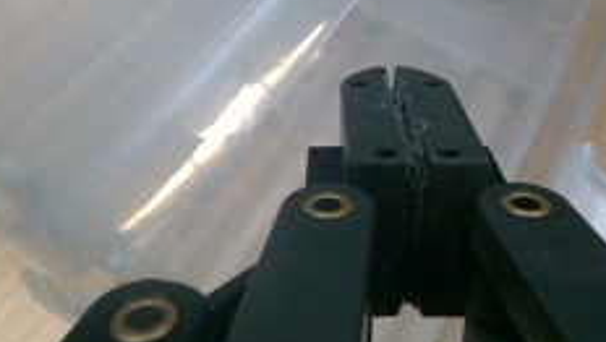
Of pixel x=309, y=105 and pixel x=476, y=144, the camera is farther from pixel x=309, y=105.
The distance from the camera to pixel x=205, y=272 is 328 millimeters.
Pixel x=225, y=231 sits 340 millimeters from the camera.
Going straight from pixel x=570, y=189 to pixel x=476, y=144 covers 190 millimeters.
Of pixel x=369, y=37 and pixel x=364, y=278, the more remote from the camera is pixel x=369, y=37.
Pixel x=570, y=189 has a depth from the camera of 253 millimeters.
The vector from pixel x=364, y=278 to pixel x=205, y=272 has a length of 274 millimeters.
